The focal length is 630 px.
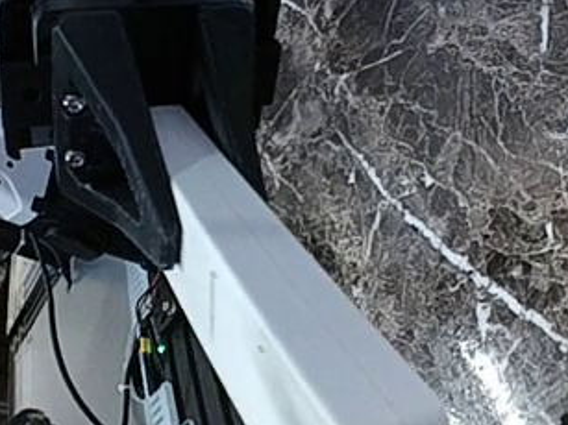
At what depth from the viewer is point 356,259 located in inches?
15.81

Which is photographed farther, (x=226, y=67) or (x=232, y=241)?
(x=226, y=67)

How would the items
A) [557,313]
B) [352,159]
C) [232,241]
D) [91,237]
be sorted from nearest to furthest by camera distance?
1. [232,241]
2. [557,313]
3. [352,159]
4. [91,237]

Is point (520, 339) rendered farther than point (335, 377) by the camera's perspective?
Yes

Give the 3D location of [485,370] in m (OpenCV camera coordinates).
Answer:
(0.099, 0.080, 0.299)

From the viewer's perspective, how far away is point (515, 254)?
0.306 m

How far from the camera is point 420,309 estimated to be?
346 mm

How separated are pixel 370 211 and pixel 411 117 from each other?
0.066 m

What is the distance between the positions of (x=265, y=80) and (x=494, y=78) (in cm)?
17.5

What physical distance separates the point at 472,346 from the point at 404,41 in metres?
0.221

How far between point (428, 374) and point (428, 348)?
0.014 m

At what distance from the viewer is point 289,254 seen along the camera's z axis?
0.134 meters

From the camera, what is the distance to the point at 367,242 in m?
0.398

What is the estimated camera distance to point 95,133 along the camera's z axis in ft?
0.631

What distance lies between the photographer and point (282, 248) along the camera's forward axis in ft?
0.446

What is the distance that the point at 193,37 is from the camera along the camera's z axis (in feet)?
0.641

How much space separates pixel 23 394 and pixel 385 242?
2.422 ft

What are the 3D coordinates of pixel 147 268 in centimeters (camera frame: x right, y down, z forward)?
(-13.6, 5.8, 62.4)

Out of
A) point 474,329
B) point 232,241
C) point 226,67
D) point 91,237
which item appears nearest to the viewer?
point 232,241

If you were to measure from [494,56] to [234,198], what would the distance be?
0.844ft

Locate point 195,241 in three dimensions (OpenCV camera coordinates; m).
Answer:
(-0.021, 0.007, 0.147)

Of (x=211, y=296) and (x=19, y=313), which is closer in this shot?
(x=211, y=296)

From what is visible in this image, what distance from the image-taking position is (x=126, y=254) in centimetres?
58.9
